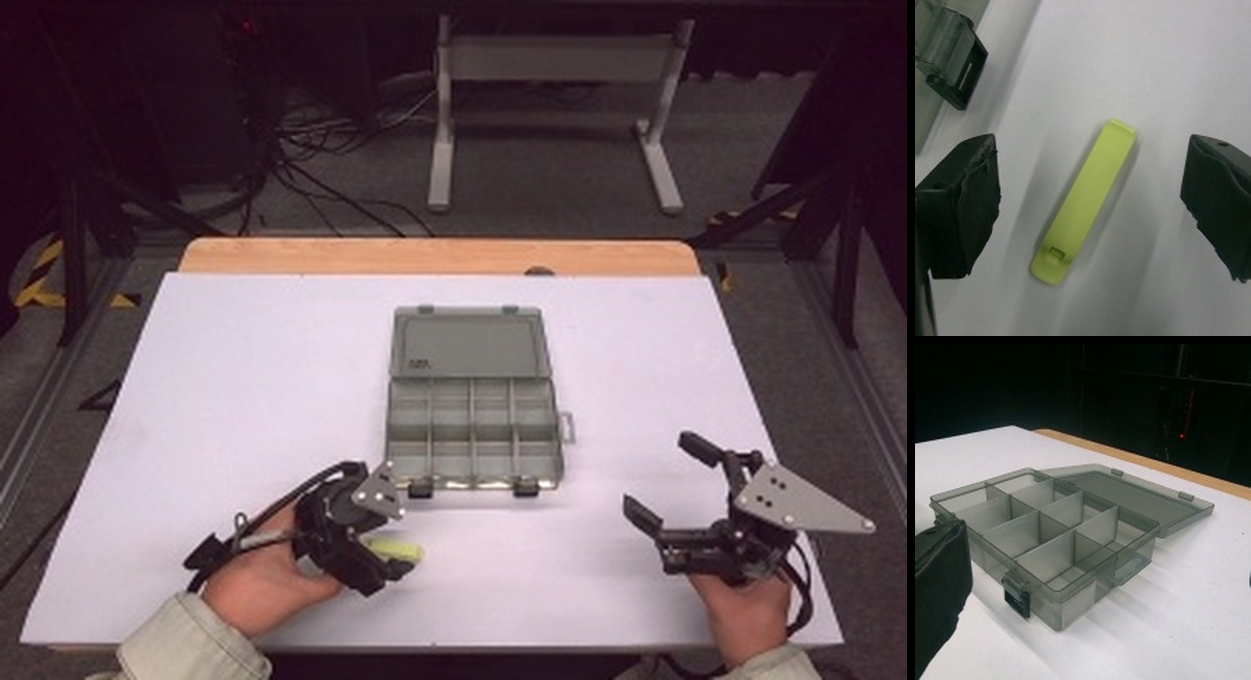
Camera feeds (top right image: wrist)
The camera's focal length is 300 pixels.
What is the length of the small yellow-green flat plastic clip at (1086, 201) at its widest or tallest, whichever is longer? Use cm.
6.7 centimetres

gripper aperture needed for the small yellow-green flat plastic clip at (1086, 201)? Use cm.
1.4 centimetres

